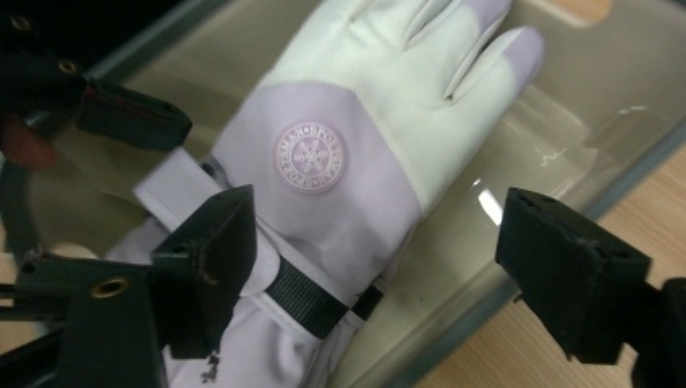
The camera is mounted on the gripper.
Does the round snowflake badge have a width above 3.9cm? No
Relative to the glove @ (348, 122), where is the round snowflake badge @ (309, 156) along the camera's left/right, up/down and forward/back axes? Left by 1.6cm, then down by 1.4cm, then back by 0.3cm
